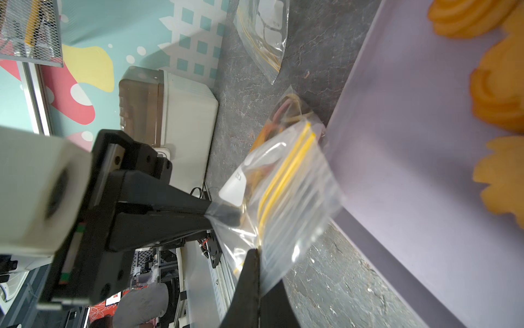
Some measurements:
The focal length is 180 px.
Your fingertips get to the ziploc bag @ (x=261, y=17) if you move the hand zero centimetres to the right, thirteen centimetres up and twenty-three centimetres forward.
